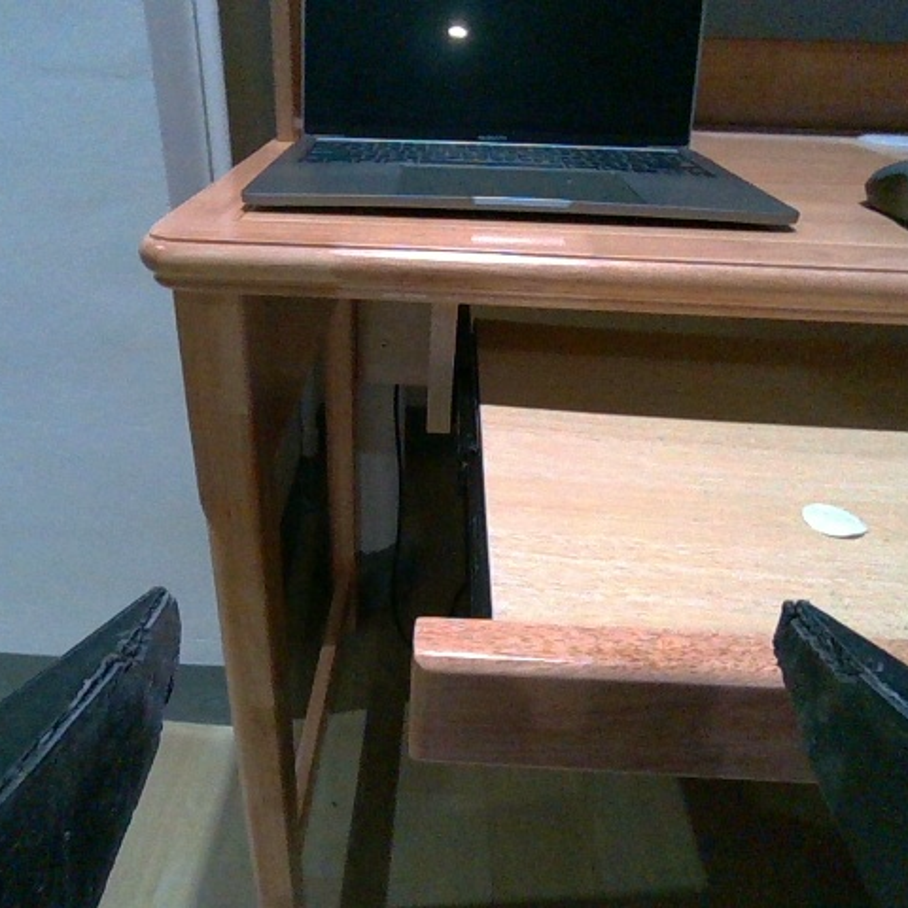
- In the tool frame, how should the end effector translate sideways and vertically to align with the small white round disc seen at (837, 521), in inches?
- right 6.7 inches, down 4.2 inches
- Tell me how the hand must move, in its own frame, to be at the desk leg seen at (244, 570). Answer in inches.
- left 4.3 inches, down 8.6 inches, forward 11.5 inches
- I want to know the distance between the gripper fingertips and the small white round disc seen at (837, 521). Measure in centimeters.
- 27.0 centimeters
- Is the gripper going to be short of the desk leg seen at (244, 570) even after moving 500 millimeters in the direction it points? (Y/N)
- N
